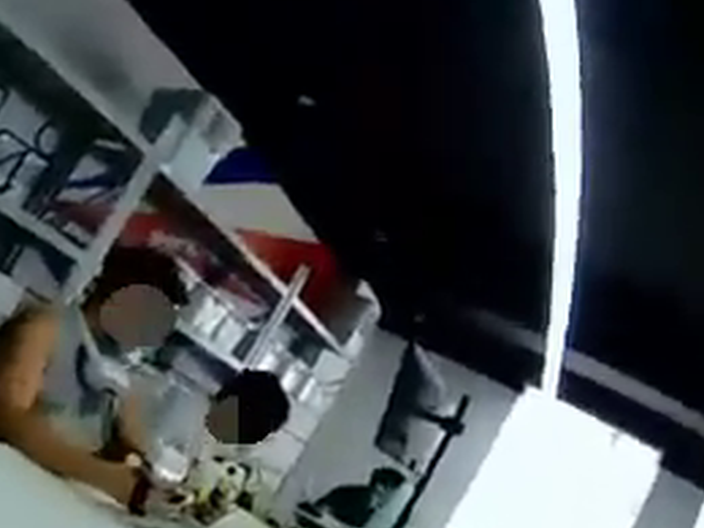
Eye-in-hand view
<question>Kindly provide the distance between the spot at pixel (643, 258) and the spot at pixel (85, 280). In meters, please. Leave out the unit.</question>
<answer>3.15</answer>
<question>What's the distance from my viewpoint to the spot at pixel (515, 90) in meters? Leave out the unit.</question>
<answer>2.60</answer>
<question>The spot at pixel (607, 247) — depth in meters? Leave out the unit.</question>
<answer>3.39</answer>
<question>Taking 5.2 m as the threshold, is the spot at pixel (155, 158) beyond it from the camera? Yes or no?</question>
<answer>no</answer>
<question>the spot at pixel (643, 258) further from lens than the spot at pixel (85, 280)
Yes or no?</question>
<answer>yes</answer>
<question>Find the distance between the spot at pixel (515, 515) and the camera. In meters, please. Leave out the unit.</question>
<answer>5.13</answer>
<question>Report the depth value at the spot at pixel (274, 180). In meters, please. Leave out the unit.</question>
<answer>4.56</answer>
<question>Distance of the spot at pixel (155, 158) relative to the spot at pixel (515, 90) in meters? Leave out the unit.</question>
<answer>1.71</answer>
